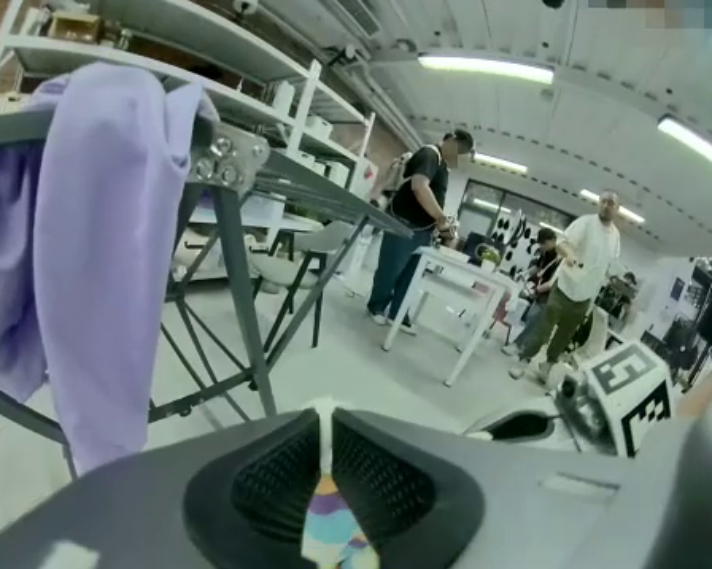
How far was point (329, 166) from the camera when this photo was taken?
233.5cm

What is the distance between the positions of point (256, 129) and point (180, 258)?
1446mm

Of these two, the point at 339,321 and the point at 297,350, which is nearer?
the point at 297,350

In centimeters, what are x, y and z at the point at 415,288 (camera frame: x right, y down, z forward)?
(40.1, 2.6, 161.2)

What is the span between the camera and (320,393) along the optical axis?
1.12 metres

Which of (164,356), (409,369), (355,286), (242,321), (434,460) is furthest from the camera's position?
(355,286)

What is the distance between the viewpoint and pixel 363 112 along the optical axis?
223.9 centimetres

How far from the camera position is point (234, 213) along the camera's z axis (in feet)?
0.68

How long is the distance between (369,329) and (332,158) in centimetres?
193.5

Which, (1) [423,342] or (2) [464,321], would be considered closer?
(1) [423,342]

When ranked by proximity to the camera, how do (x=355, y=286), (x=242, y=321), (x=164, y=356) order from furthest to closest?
(x=355, y=286) > (x=164, y=356) > (x=242, y=321)

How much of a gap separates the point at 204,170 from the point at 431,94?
13.464ft

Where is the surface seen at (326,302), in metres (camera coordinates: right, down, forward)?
(-0.273, 0.172, 2.225)

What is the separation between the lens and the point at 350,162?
2572 millimetres

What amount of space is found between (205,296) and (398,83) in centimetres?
375.4

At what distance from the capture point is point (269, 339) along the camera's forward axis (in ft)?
4.06

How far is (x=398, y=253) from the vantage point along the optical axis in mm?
1887

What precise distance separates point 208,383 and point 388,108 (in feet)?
12.85

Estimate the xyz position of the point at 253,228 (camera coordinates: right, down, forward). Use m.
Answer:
(-0.807, -0.459, 1.777)

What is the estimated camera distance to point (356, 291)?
2762 millimetres

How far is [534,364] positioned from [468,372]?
1.35 m

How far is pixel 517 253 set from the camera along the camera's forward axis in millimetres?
5470

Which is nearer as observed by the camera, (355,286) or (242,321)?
(242,321)
